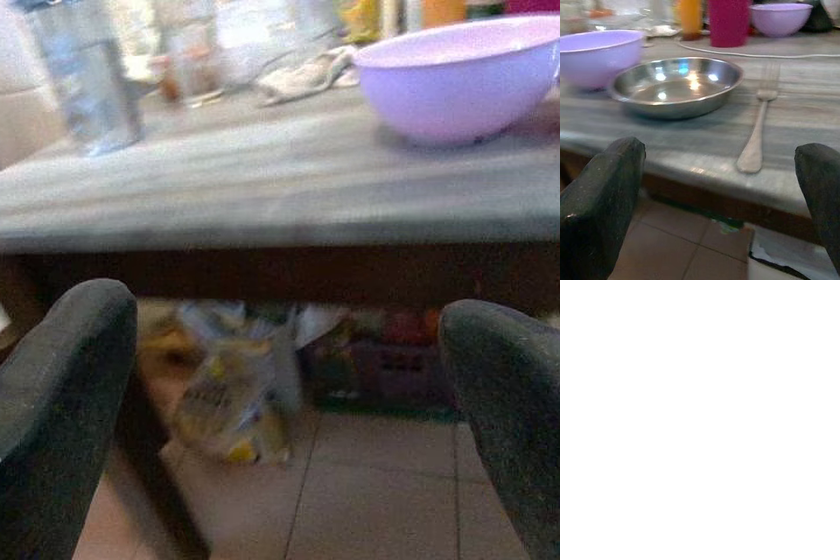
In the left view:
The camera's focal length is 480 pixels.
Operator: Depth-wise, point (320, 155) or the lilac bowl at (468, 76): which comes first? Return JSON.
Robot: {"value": "lilac bowl at (468, 76)"}
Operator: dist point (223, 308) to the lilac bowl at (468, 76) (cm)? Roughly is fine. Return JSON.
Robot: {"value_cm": 69}
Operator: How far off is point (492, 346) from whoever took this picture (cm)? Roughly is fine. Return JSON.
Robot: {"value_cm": 8}
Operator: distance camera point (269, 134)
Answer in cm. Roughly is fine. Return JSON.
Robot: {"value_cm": 45}
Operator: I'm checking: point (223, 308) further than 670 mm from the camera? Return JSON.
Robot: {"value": true}
